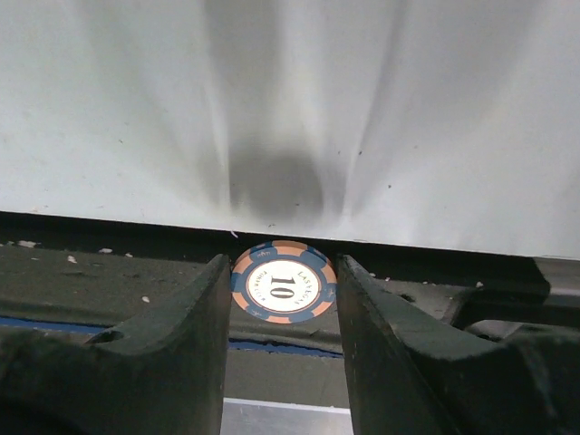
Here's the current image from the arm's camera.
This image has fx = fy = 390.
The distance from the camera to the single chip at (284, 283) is 14.4 cm.
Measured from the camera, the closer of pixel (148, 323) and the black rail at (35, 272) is pixel (148, 323).
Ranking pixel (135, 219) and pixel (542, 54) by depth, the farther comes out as pixel (135, 219).
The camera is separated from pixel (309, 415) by 25.7 cm.
